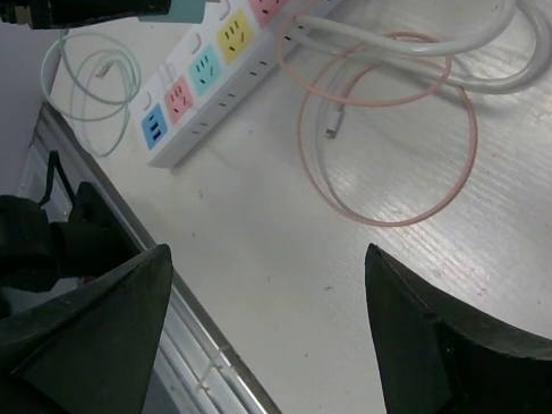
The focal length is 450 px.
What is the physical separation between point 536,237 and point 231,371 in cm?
26.8

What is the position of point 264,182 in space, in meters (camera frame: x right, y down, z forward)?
(-0.009, -0.021, 0.373)

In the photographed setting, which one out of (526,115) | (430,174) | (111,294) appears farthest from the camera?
(430,174)

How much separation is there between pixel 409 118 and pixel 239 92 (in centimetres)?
15.4

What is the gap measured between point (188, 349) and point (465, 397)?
397 millimetres

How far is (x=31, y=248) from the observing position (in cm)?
41.9

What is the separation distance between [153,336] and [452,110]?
0.222 metres

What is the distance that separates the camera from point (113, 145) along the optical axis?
1.771 feet

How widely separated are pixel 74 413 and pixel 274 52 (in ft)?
1.024

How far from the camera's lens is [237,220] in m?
0.394

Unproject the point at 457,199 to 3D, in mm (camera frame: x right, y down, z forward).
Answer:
(109, -5, 267)

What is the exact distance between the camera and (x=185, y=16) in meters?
0.296

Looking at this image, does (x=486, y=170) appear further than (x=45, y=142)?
No

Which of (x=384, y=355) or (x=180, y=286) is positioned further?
(x=180, y=286)

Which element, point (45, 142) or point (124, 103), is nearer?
point (124, 103)

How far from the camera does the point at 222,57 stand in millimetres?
367

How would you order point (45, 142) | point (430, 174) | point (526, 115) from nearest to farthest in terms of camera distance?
1. point (526, 115)
2. point (430, 174)
3. point (45, 142)

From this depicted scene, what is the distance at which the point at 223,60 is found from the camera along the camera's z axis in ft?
1.201

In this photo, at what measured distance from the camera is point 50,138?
0.657 m

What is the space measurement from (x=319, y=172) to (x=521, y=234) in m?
0.145

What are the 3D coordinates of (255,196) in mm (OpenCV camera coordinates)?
(-17, -9, 379)

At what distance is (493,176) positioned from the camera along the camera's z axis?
9.97 inches

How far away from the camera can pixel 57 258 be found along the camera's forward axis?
45.5cm
